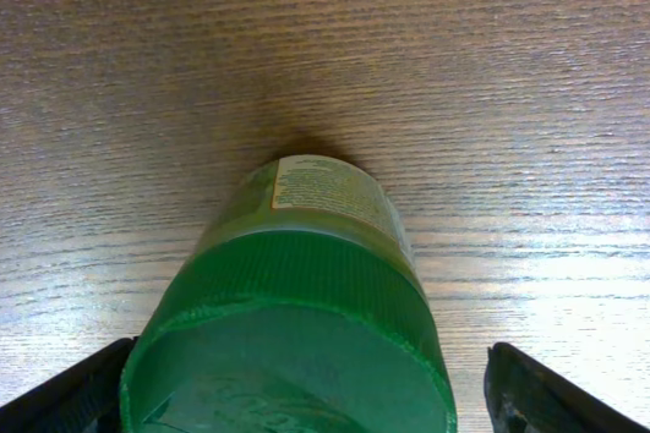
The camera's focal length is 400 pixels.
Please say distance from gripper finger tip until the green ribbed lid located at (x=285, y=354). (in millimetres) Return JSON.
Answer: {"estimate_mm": 26}
